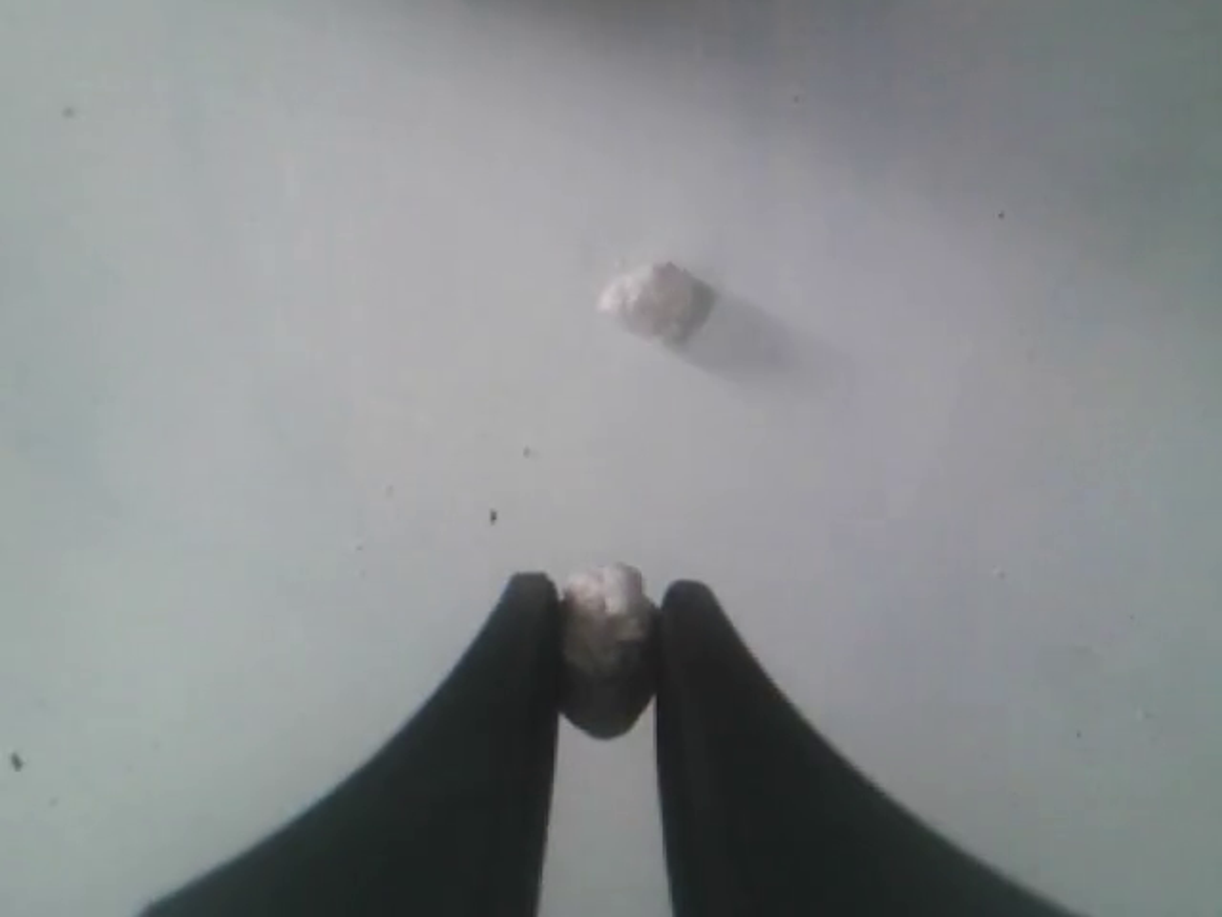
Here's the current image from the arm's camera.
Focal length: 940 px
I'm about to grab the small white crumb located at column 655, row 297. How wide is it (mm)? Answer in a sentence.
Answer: It's about 19 millimeters across.
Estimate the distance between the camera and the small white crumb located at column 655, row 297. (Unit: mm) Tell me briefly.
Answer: Around 198 millimeters.
